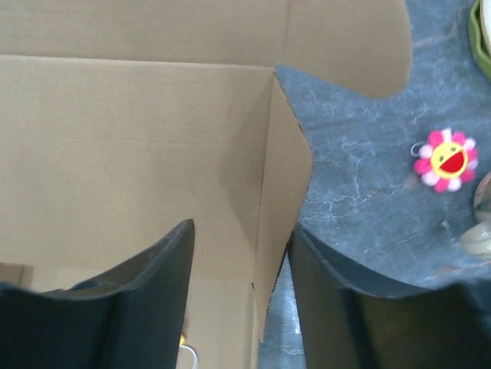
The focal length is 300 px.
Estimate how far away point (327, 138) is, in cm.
35.1
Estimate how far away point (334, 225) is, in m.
0.331
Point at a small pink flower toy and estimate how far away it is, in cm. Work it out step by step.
Pixel: (446, 165)
Edges: (437, 191), (456, 131)
Span in pixels = √((456 - 437)² + (191 - 131)²) = 63 px
Real span ≈ 6.8 cm
Distance from the camera = focal length × real span / span in pixels = 300 × 6.8 / 63 = 32.4 cm
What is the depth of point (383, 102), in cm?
35.6
